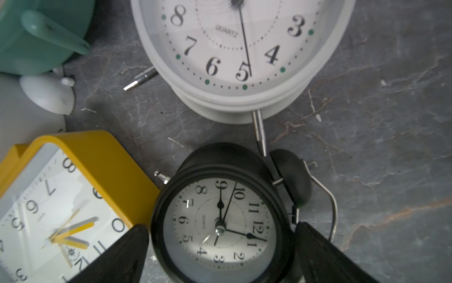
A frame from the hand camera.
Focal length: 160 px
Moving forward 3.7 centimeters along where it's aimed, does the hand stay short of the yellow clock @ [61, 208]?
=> No
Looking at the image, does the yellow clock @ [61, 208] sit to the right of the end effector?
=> No
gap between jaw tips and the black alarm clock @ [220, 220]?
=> Around 0.7 centimeters, I'd say.
